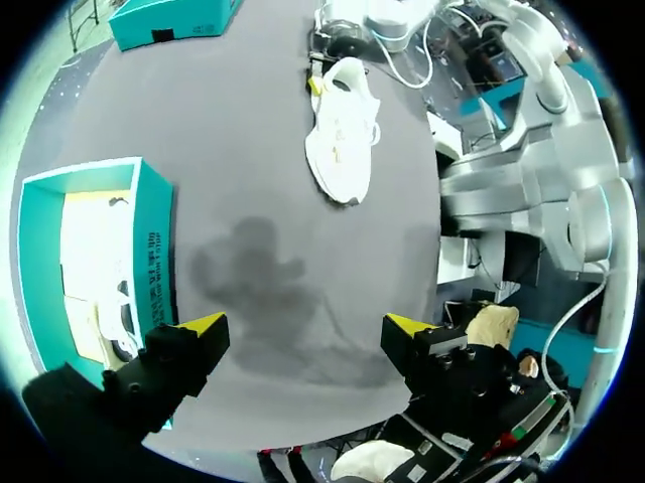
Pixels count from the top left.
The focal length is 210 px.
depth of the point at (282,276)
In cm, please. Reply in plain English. The camera sees the point at (282,276) at a depth of 37 centimeters.
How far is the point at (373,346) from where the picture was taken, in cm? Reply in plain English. Seen from the camera, the point at (373,346) lies at a depth of 44 centimeters.
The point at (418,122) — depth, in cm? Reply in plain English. Measured from the camera, the point at (418,122) is 49 centimeters away.
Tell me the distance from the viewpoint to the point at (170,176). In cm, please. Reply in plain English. The distance between the lens and the point at (170,176) is 29 centimeters.
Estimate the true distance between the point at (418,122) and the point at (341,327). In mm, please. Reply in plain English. A straight line from the point at (418,122) to the point at (341,327) would be 575 millimeters long.
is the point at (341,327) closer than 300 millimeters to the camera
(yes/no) No.
